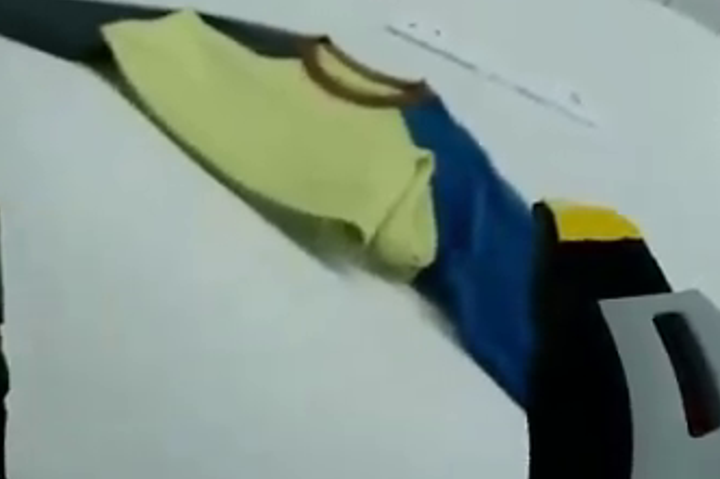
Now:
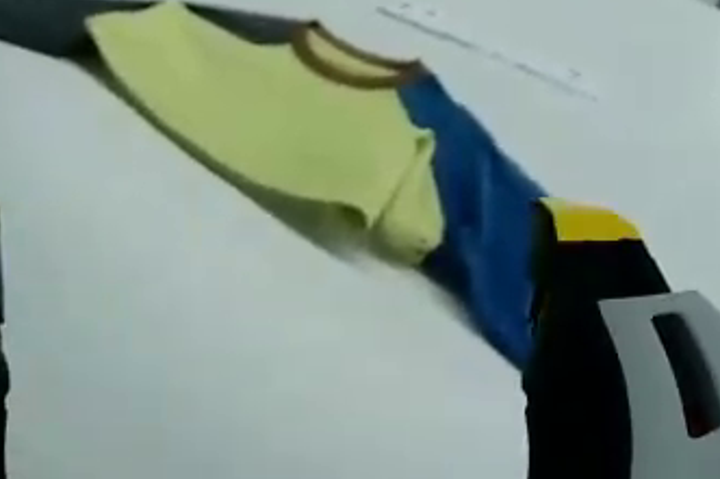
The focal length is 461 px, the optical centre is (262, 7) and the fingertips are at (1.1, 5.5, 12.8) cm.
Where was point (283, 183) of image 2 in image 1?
[285, 196]
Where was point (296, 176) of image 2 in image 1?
[297, 190]
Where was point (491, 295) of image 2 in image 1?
[479, 316]
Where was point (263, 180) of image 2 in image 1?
[266, 192]
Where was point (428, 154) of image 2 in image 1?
[427, 175]
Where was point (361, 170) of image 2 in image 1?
[360, 187]
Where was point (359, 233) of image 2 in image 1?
[356, 248]
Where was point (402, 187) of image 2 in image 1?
[399, 206]
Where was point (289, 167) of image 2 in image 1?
[292, 181]
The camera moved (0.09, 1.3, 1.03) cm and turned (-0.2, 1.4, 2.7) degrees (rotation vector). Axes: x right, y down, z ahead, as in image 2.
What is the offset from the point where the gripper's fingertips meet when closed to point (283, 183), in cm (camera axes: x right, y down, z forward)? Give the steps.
Same point in image 1: (285, 196)
Lens distortion: too large to triangulate
Depth ~ 30.0 cm
Right of the camera ~ 1.4 cm
Down from the camera ~ 12.1 cm
From the fingertips = (right, down, depth) - fingertips = (1.4, 12.1, 30.0) - (1.1, 5.5, 12.8) = (0.3, 6.6, 17.2) cm
Is that point where the fingertips would close? no
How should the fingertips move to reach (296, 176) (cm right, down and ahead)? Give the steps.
Same point in image 1: (297, 190)
Lens distortion: too large to triangulate
Depth ~ 30.4 cm
Right of the camera ~ 2.3 cm
Down from the camera ~ 11.8 cm
From the fingertips = (right, down, depth) - fingertips = (2.3, 11.8, 30.4) - (1.1, 5.5, 12.8) = (1.2, 6.3, 17.6) cm
Is that point where the fingertips would close? no
